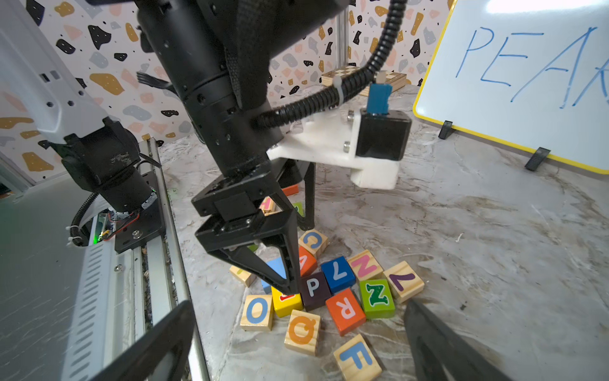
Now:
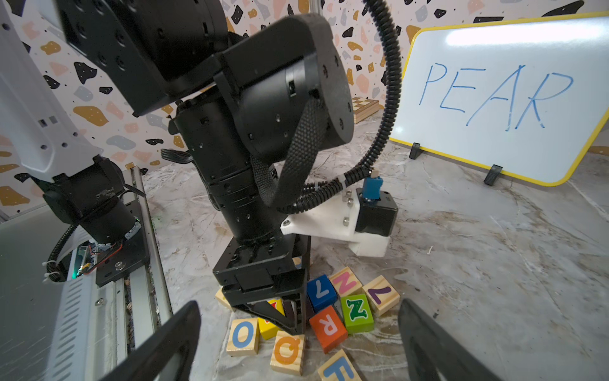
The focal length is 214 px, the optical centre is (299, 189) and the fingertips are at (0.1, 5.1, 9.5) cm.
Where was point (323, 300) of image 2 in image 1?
[340, 283]
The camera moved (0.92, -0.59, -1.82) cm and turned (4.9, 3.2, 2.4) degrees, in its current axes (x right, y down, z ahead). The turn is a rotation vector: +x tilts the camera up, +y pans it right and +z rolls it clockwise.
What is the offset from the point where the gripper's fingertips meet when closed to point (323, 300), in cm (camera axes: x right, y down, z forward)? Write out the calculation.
Same point in image 1: (340, 283)
Lens distortion: small
Corrected for the turn = (340, 283) rotated by (-4.9, -3.2, -2.4) degrees = (334, 303)
Disparity in x = 334 - 323 = 11 px
Pixels from centre = 334 - 299 = 35 px
Depth = (focal length * move right - pixels from centre * move ahead) / disparity = (214 * 0.92 - 35 * (-1.82)) / 11 = (196.88 - (-63.7)) / 11 = 260.58 / 11 = 23.7 cm
Right of the camera: about 2.6 cm
Down from the camera: about 11.5 cm
From the fingertips = (right, down, depth) - fingertips = (2.6, 11.5, 23.7) - (0.1, 5.1, 9.5) = (2.5, 6.4, 14.2) cm
Is that point where the fingertips would close? no
